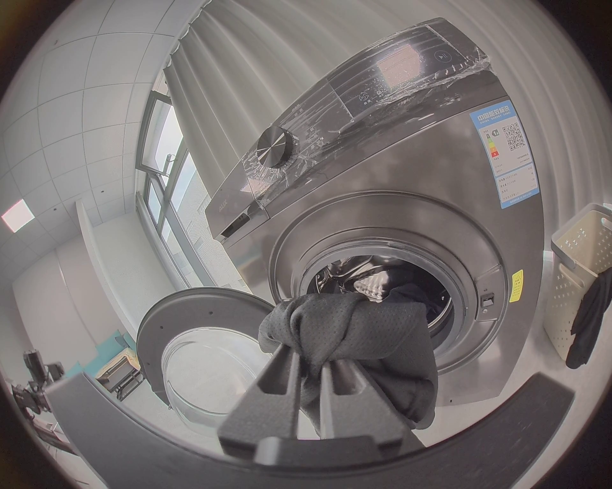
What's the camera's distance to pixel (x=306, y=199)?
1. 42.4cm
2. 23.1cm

2

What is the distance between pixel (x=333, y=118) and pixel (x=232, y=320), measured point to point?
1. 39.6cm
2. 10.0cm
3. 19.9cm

1

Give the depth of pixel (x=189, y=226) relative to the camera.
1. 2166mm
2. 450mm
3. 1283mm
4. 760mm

1

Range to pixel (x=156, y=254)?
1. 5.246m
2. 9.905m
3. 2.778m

3

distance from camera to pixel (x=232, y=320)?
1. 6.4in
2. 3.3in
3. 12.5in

3

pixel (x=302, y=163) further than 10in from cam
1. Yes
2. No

2

